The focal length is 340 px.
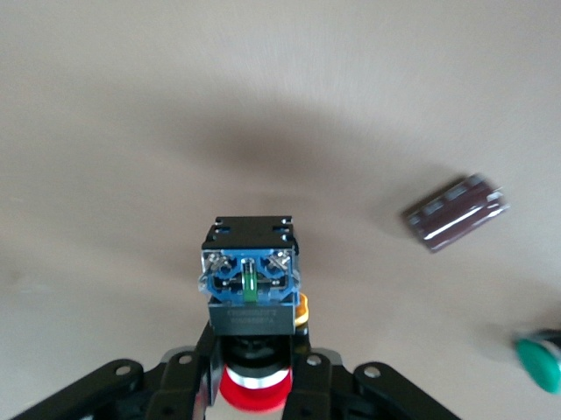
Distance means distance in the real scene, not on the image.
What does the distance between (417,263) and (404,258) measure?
1.1 cm

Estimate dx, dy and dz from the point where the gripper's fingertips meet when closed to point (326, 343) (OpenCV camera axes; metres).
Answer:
(0.045, 0.043, 0.100)

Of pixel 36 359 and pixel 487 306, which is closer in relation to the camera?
pixel 487 306

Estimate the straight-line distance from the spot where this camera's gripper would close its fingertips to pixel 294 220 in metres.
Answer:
0.090

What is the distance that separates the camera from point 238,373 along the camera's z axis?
0.139 metres

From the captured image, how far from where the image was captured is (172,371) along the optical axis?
0.112 meters

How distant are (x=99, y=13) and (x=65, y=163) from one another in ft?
0.315

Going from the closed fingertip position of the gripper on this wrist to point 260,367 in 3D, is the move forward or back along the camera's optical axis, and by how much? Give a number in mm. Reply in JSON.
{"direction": "back", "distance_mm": 25}

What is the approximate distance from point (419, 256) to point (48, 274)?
0.272 meters

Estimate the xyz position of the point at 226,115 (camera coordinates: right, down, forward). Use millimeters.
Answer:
(-35, -61, 213)

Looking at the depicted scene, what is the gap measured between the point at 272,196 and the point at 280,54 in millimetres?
88

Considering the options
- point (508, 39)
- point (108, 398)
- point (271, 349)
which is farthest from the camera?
point (508, 39)

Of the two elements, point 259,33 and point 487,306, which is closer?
point 259,33

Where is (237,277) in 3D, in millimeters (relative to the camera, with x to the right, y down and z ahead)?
(-17, 25, 130)

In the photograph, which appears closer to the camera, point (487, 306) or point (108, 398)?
point (108, 398)

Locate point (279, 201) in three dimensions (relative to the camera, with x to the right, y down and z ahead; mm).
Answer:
(-2, -7, 229)

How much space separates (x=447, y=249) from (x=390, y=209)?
0.052 metres

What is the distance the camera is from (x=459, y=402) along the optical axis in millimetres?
280

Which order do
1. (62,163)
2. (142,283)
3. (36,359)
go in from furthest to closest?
(36,359)
(142,283)
(62,163)

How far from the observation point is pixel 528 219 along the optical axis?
229mm

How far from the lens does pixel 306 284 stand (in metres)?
0.248

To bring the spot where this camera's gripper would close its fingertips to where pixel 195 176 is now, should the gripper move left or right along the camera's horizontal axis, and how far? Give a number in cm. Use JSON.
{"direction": "left", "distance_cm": 4.7}

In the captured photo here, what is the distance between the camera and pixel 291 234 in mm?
138

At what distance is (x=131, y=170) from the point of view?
225mm

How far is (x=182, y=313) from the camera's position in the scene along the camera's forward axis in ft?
0.847

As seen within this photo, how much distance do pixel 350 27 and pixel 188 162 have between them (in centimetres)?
12.9

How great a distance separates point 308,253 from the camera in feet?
0.788
